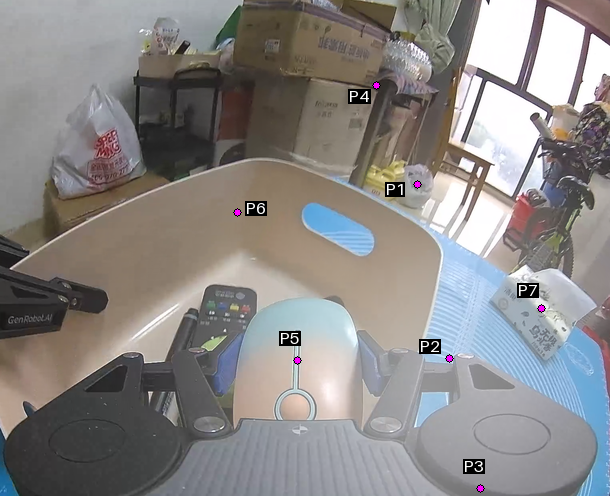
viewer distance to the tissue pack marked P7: 312 mm
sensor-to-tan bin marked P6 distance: 306 mm
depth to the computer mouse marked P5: 99 mm
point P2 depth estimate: 288 mm
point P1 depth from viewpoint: 1661 mm
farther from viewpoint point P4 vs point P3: Point P4
